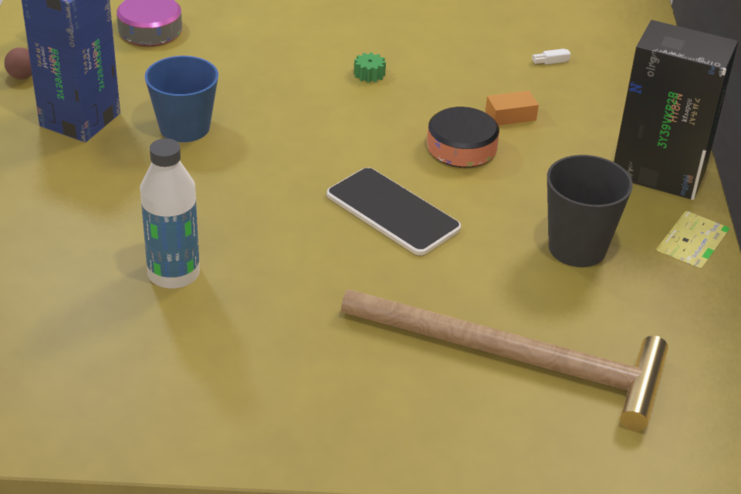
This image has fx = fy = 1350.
- How far away does the can near (149, 21) sit from the point where this was shot, in m?
- 1.75 m
- Distance between the cup near (580, 222) and the surface at (518, 123) please
Report lengths in m.
- 0.29 m
- How far back from the lens is the gear near (370, 67), in m?
- 1.72 m
- What is the distance between the can near (149, 21) and the gear near (370, 67), measured point to point, in m?
- 0.30 m
